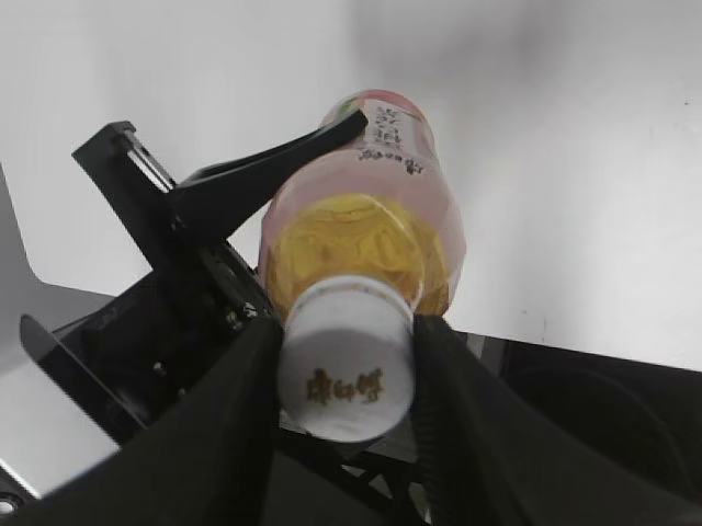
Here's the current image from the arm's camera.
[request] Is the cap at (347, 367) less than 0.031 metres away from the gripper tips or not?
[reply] yes
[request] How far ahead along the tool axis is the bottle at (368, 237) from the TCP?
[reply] About 0.8 inches.
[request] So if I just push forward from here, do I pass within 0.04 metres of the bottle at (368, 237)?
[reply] yes
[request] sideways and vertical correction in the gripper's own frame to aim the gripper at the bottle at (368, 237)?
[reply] Right by 0.2 inches and up by 0.8 inches.
